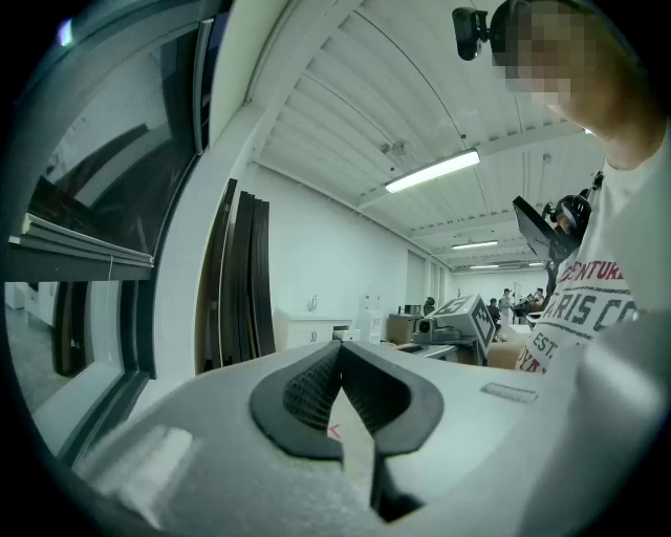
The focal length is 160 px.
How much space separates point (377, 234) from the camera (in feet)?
10.77

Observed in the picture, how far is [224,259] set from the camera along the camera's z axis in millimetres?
951

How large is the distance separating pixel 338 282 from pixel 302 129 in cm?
221.6

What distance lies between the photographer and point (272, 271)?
2.01 meters

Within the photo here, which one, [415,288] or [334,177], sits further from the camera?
[415,288]

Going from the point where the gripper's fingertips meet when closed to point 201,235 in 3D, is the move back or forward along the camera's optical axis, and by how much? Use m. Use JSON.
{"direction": "forward", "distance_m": 0.663}

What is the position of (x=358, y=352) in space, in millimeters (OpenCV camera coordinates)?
(13, 53, 89)

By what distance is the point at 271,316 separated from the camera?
1.13 meters

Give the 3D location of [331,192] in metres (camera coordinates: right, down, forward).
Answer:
(-0.069, -1.218, 2.469)

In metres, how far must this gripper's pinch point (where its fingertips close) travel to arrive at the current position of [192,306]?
1.06

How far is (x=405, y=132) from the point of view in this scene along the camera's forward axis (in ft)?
4.33

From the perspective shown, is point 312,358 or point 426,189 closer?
point 312,358

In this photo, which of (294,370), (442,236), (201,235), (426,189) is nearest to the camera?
(294,370)

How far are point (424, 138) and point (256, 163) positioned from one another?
7.119 feet

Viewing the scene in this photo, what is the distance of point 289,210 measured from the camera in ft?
7.28

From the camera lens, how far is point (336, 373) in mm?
95

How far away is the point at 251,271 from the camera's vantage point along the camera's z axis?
3.534 ft

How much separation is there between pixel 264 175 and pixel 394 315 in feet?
11.30

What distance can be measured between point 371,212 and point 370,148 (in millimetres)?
1439

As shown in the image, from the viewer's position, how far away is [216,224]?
867 millimetres

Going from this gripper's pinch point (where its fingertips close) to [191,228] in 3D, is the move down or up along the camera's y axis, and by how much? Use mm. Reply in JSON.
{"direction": "up", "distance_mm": 280}

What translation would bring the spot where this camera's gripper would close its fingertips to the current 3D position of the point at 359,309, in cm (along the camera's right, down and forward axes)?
(40.8, 74.3, 266.6)

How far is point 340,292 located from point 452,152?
2.52 metres

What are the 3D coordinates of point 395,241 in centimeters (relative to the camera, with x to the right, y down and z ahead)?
(143.6, -58.4, 363.7)

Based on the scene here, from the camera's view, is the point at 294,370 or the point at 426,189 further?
the point at 426,189

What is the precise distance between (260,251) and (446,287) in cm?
538.0

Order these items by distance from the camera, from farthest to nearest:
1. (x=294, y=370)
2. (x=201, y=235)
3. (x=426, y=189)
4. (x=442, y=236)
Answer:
(x=442, y=236)
(x=426, y=189)
(x=201, y=235)
(x=294, y=370)
